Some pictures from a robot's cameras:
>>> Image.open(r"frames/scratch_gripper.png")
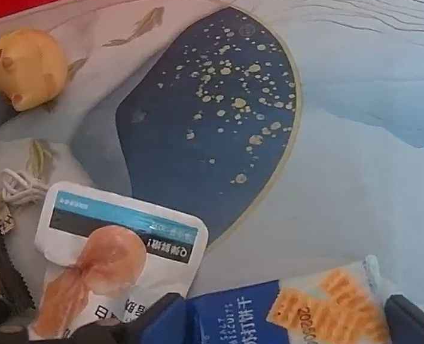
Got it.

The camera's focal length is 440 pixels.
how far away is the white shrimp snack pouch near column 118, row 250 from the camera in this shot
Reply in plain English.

About 7.0 inches.

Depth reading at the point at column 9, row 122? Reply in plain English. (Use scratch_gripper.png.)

Estimated at 10.8 inches.

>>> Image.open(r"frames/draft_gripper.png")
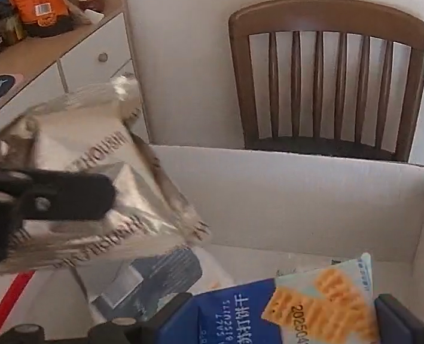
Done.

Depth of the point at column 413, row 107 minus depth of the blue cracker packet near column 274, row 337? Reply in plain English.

The point at column 413, row 107 sits 31.7 inches further back.

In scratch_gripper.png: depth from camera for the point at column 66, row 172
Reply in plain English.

The depth is 9.1 inches.

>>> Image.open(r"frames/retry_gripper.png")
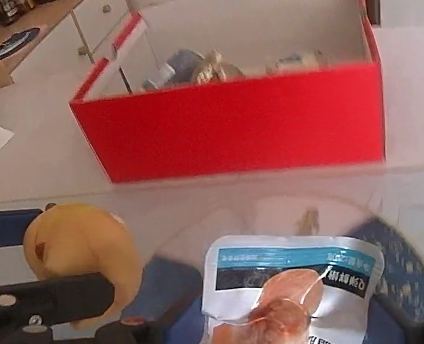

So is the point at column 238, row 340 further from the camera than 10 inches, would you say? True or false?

false

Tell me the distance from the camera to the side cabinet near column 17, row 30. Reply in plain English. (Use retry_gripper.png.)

Roughly 39.9 inches from the viewpoint.

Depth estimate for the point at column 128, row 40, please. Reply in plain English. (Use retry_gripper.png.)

It's 20.1 inches away.

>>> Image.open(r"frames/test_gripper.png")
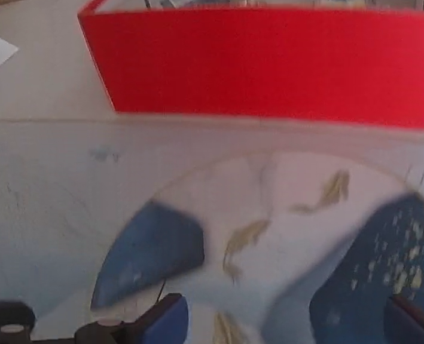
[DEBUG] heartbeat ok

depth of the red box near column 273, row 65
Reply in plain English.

The depth is 12.5 inches.

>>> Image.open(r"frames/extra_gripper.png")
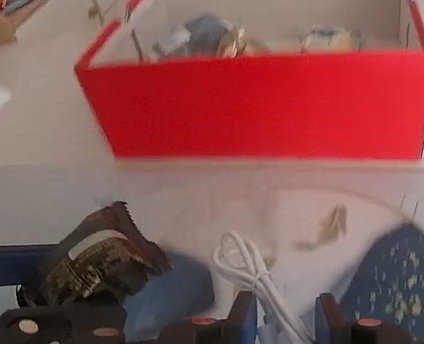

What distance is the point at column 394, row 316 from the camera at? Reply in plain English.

Roughly 10.1 inches from the viewpoint.

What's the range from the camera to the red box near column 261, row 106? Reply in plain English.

About 13.2 inches.

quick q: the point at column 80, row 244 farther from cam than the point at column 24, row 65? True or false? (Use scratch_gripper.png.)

false

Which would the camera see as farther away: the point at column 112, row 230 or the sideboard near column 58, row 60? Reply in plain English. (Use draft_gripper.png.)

The sideboard near column 58, row 60 is more distant.

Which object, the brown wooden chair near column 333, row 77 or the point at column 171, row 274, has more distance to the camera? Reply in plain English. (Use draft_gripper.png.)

The brown wooden chair near column 333, row 77, it's more distant.

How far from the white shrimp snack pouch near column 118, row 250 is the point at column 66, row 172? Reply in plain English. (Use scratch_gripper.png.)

It's about 3.0 inches.

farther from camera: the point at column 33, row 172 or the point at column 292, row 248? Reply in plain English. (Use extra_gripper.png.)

The point at column 33, row 172, it's more distant.

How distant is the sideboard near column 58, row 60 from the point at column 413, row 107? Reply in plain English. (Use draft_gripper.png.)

Roughly 30.6 inches in a straight line.

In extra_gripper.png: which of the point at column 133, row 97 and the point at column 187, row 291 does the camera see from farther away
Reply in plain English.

The point at column 133, row 97 sits farther back.

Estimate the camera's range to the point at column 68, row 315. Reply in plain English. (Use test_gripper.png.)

It's roughly 10.9 inches from the lens.

